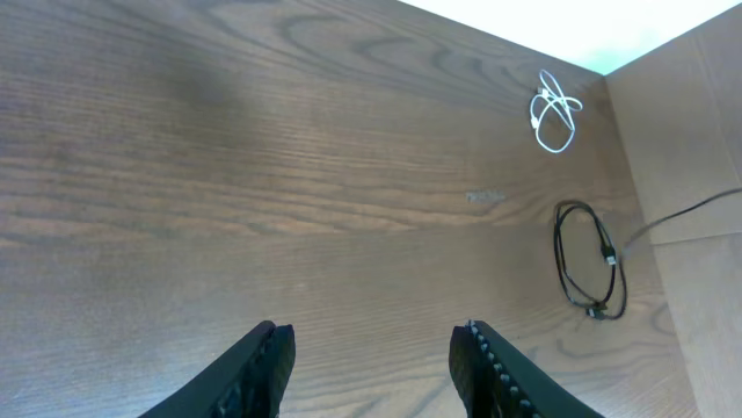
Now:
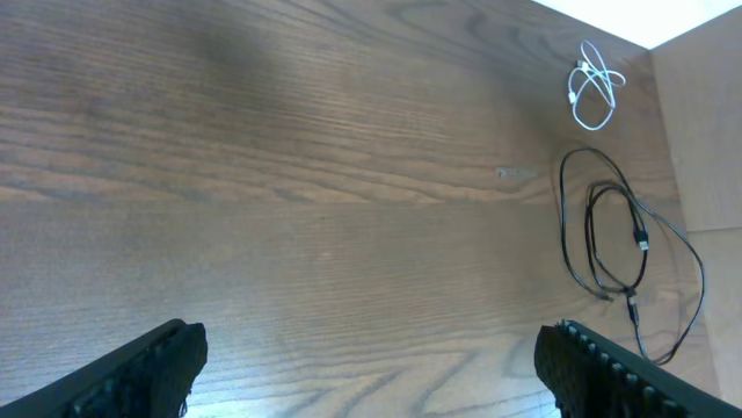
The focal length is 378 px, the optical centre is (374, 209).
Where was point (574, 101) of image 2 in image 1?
[536, 126]
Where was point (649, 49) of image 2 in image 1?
[604, 75]
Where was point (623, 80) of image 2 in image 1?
[580, 106]
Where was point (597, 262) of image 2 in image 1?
[568, 279]
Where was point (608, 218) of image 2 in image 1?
[575, 236]
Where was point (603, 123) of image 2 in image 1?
[565, 146]
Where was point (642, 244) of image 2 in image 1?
[610, 259]
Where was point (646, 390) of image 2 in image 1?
on the gripper
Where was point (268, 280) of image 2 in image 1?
[243, 314]
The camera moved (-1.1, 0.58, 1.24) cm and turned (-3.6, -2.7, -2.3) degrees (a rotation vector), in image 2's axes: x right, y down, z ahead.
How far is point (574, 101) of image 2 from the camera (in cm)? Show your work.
Same point in image 1: (536, 126)
Lens distortion: small
Corrected for the turn = (536, 126) rotated by (3.6, 2.7, 2.3) degrees = (564, 106)
Parallax in x = 564 − 574 = -10 px
Pixels from centre = 564 − 374 = 190 px
Depth = (focal length × move right − pixels from centre × move ahead) / parallax = (378 × (-1.1) − 190 × 1.24) / (-10) = (-415.8 − 235.6) / (-10) = -651.4 / (-10) = 65.1 cm
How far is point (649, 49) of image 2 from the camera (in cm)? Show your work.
Same point in image 1: (604, 75)
Lens distortion: small
Corrected for the turn = (604, 75) rotated by (3.6, 2.7, 2.3) degrees = (641, 53)
Parallax in x = 641 − 649 = -8 px, too small to triangulate
Depth ≈ 83.1 cm
